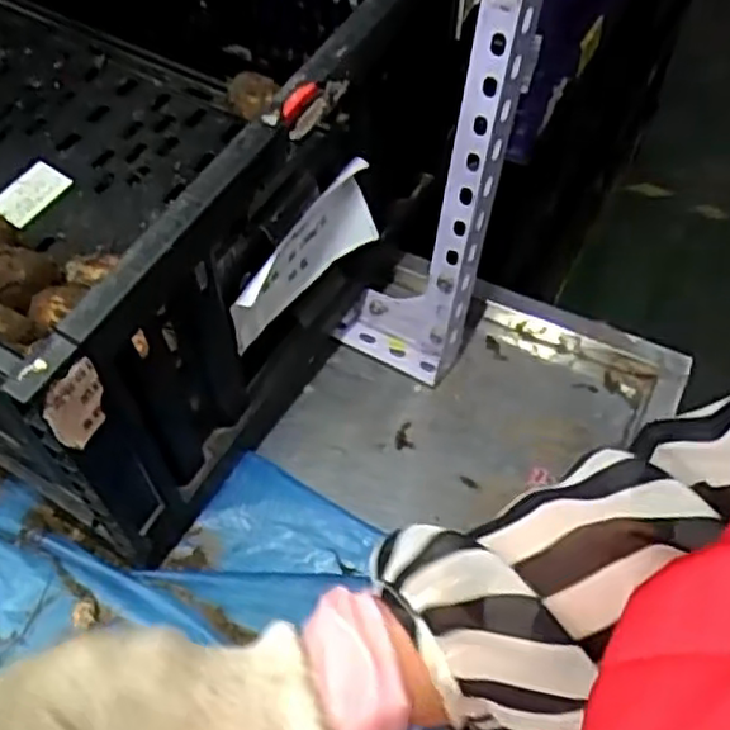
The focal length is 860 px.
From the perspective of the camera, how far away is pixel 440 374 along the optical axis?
2.041ft

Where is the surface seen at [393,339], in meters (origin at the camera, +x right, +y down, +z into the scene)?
(0.021, -0.019, 0.636)

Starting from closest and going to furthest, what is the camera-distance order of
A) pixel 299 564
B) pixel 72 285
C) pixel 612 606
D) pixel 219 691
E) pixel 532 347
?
1. pixel 219 691
2. pixel 612 606
3. pixel 299 564
4. pixel 72 285
5. pixel 532 347

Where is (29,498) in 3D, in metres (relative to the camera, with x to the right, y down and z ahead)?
(-0.214, 0.085, 0.532)

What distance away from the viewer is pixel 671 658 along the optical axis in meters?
0.242

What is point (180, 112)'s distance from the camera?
710mm

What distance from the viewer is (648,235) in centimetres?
183.2

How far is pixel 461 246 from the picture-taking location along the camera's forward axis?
1.833 ft

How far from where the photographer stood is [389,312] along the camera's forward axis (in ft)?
2.083

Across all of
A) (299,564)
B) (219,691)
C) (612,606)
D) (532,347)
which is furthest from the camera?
(532,347)

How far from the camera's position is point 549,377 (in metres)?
0.629

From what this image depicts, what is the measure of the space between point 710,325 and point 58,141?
146.3cm

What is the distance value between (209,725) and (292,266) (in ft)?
1.000

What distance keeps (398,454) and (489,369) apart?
0.098m

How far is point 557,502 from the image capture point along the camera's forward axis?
0.349 m

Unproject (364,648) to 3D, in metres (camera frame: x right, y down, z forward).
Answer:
(-0.001, 0.101, 0.307)

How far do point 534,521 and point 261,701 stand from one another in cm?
12.8

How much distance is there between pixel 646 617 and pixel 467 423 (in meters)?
0.331

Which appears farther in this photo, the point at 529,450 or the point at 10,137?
the point at 10,137

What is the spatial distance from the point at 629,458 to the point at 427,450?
23.8 cm

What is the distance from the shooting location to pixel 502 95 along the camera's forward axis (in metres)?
0.459

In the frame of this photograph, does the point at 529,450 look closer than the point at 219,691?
No

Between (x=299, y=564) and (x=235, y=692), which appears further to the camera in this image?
(x=299, y=564)
